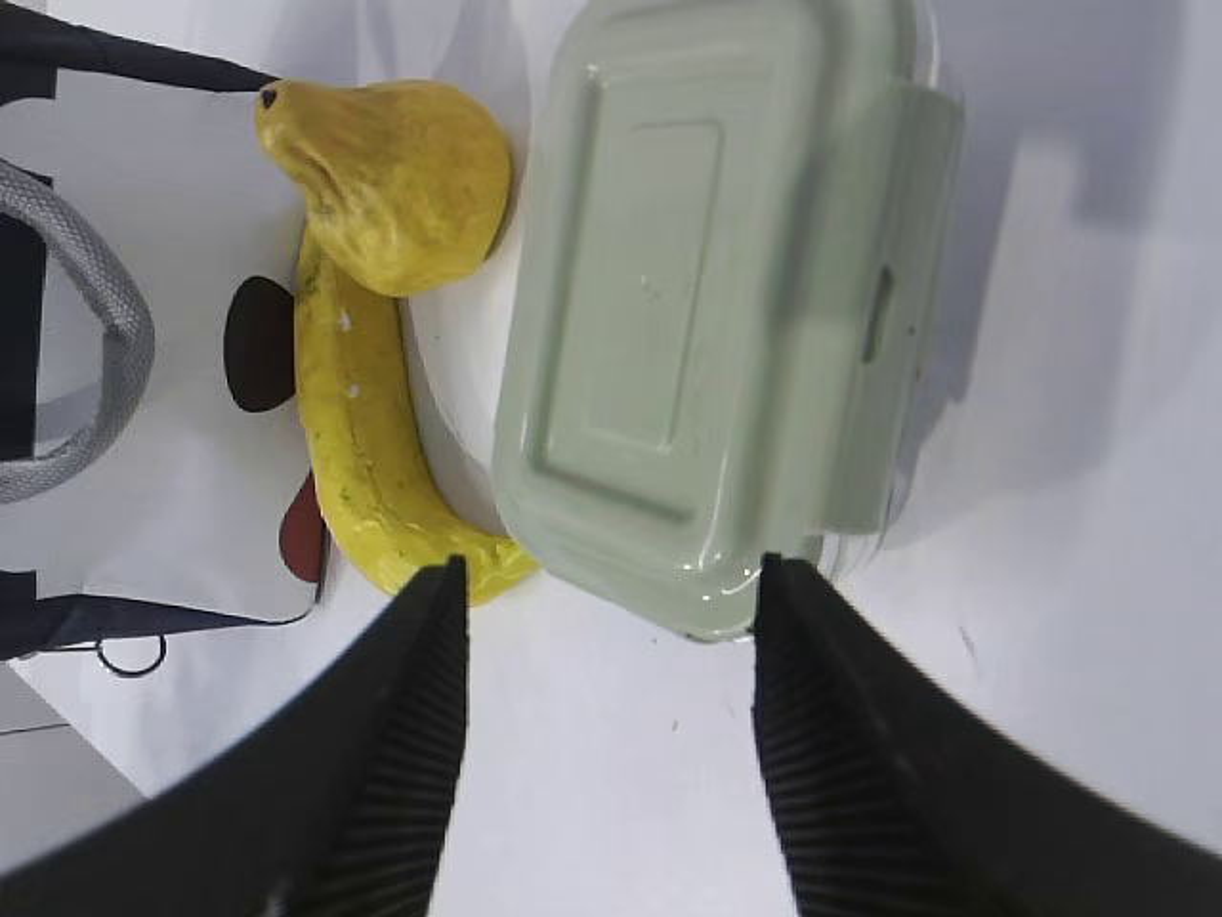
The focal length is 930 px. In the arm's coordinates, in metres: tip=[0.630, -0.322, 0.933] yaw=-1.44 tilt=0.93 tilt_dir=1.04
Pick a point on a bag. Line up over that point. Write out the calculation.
Bag: pixel (159, 514)
Going straight down, the gripper lands at: (1001, 569)
Error right in the image ≈ -0.288 m
Error up in the image ≈ 0.013 m
Image right, in the arm's axes = (cos(yaw), sin(yaw)) = (cos(-1.44), sin(-1.44)) = (0.130, -0.991)
Image up, in the arm's axes = (-sin(yaw), cos(yaw)) = (0.991, 0.130)
Move = error right × image right + error up × image up = -0.288 × (0.130, -0.991) + 0.013 × (0.991, 0.130) = (-0.025, 0.287) m
New position = tip + move = (0.630, -0.322) + (-0.025, 0.287) = (0.605, -0.035) m
Distance to move = √((-0.025)² + 0.287²) = 0.288 m
Lined up before the move (within 0.02 m)? 0.288 ≥ 0.02, so no
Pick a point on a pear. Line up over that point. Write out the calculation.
Pear: pixel (401, 167)
Going straight down, the gripper lands at: (1001, 569)
Error right in the image ≈ -0.164 m
Error up in the image ≈ 0.122 m
Image right, in the arm's axes = (cos(yaw), sin(yaw)) = (cos(-1.44), sin(-1.44)) = (0.130, -0.991)
Image up, in the arm's axes = (-sin(yaw), cos(yaw)) = (0.991, 0.130)
Move = error right × image right + error up × image up = -0.164 × (0.130, -0.991) + 0.122 × (0.991, 0.130) = (0.100, 0.178) m
New position = tip + move = (0.630, -0.322) + (0.100, 0.178) = (0.730, -0.144) m
Distance to move = √(0.100² + 0.178²) = 0.204 m
Lined up before the move (within 0.02 m)? 0.204 ≥ 0.02, so no
